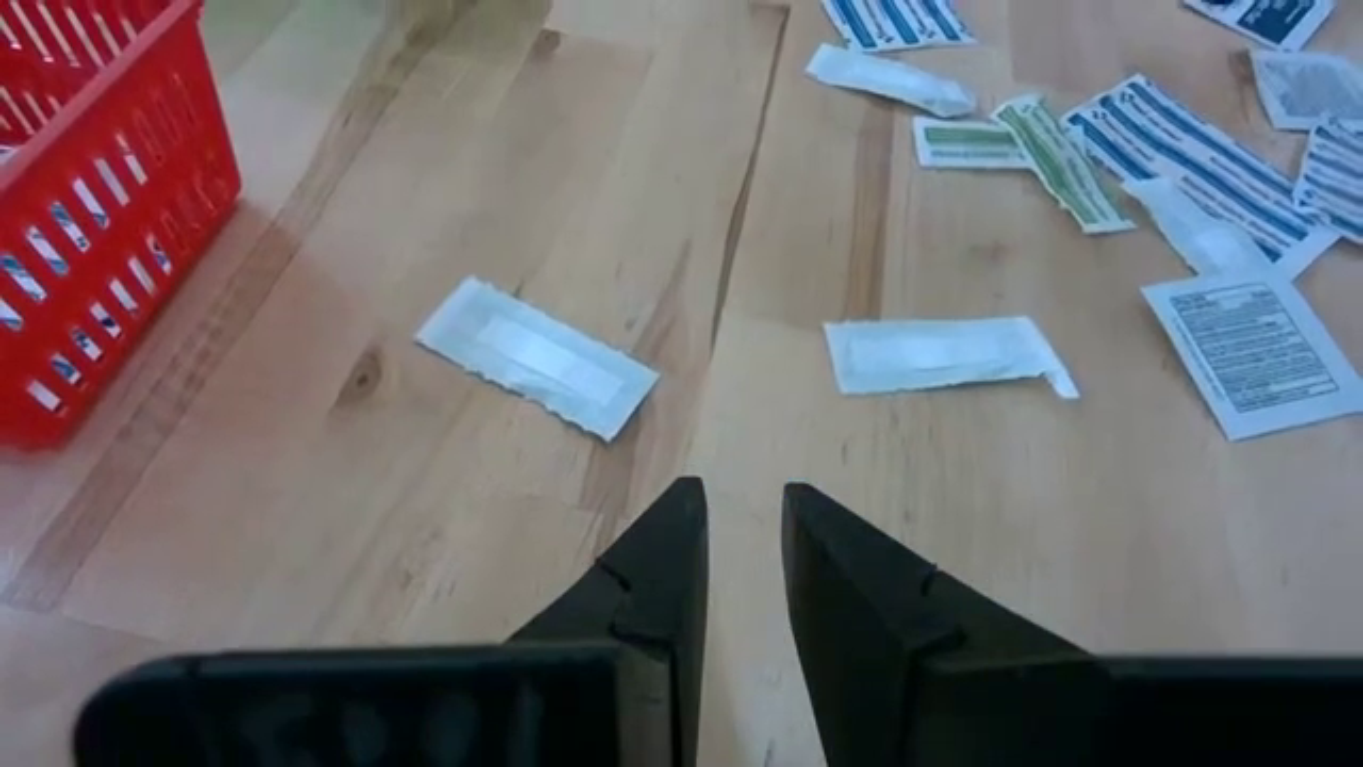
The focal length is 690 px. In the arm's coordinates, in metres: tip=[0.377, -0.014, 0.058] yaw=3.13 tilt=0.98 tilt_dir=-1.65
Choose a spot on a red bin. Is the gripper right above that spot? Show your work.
Red bin: at (120, 177)
Spot straight below the gripper: (713, 607)
Gap right in the image ≈ -0.134 m
Gap up in the image ≈ 0.074 m
Image right, in the arm's axes = (cos(yaw), sin(yaw)) = (cos(3.13), sin(3.13)) = (-1.000, 0.012)
Image up, in the arm's axes = (-sin(yaw), cos(yaw)) = (-0.012, -1.000)
Move = gap right · image right + gap up · image up = -0.134 · (-1.000, 0.012) + 0.074 · (-0.012, -1.000) = (0.133, -0.076) m
New position = tip + move = (0.377, -0.014) + (0.133, -0.076) = (0.510, -0.090) m
Distance to move = √(0.133² + (-0.076)²) = 0.153 m
Lined up (within 0.02 m)? 0.153 ≥ 0.02, so no
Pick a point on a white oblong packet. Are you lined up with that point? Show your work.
White oblong packet: at (484, 331)
Spot straight below the gripper: (713, 607)
Gap right in the image ≈ -0.059 m
Gap up in the image ≈ 0.068 m
Image right, in the arm's axes = (cos(yaw), sin(yaw)) = (cos(3.13), sin(3.13)) = (-1.000, 0.012)
Image up, in the arm's axes = (-sin(yaw), cos(yaw)) = (-0.012, -1.000)
Move = gap right · image right + gap up · image up = -0.059 · (-1.000, 0.012) + 0.068 · (-0.012, -1.000) = (0.058, -0.069) m
New position = tip + move = (0.377, -0.014) + (0.058, -0.069) = (0.435, -0.083) m
Distance to move = √(0.058² + (-0.069)²) = 0.090 m
Lined up (within 0.02 m)? 0.090 ≥ 0.02, so no
